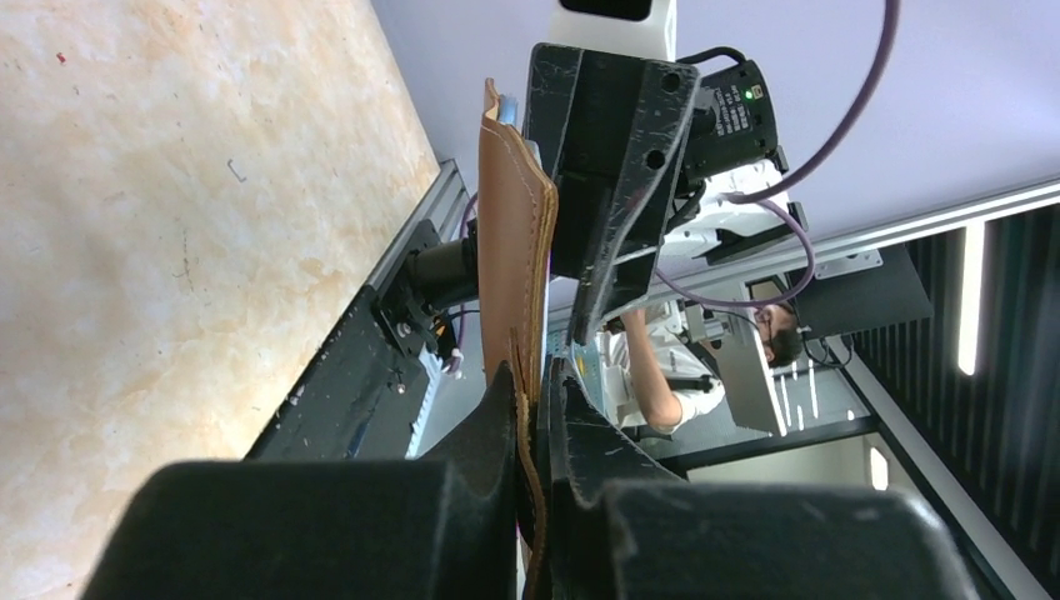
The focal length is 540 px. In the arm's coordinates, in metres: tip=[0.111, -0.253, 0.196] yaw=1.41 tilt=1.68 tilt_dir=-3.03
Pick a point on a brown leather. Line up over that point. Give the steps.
Brown leather: at (516, 190)
Spot straight below the gripper: (34, 517)
Offset right in the image ≈ -0.051 m (measured parallel to the ground, though from here the point appears right of the landing spot)
Offset up in the image ≈ -0.002 m
Image right, in the arm's axes = (cos(yaw), sin(yaw)) = (cos(1.41), sin(1.41)) = (0.160, 0.987)
Image up, in the arm's axes = (-sin(yaw), cos(yaw)) = (-0.987, 0.160)
Move = offset right · image right + offset up · image up = -0.051 · (0.160, 0.987) + (-0.002) · (-0.987, 0.160) = (-0.006, -0.051) m
Goal = tip + move = (0.111, -0.253) + (-0.006, -0.051) = (0.105, -0.304) m
Length of the move = √((-0.006)² + (-0.051)²) = 0.051 m
Lined up to begin with (within 0.02 m)? 0.051 ≥ 0.02, so no
